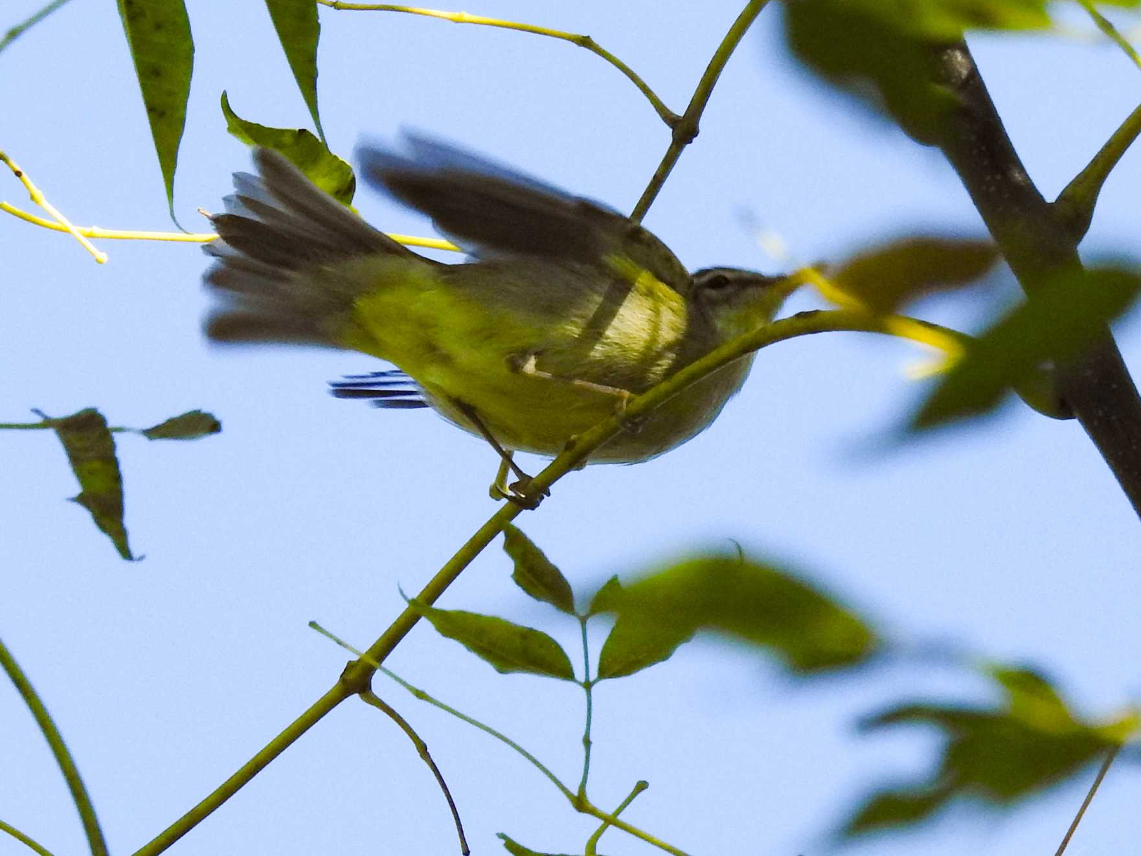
The estimated depth of the small yellow-green bird from the camera is forty-four centimetres.
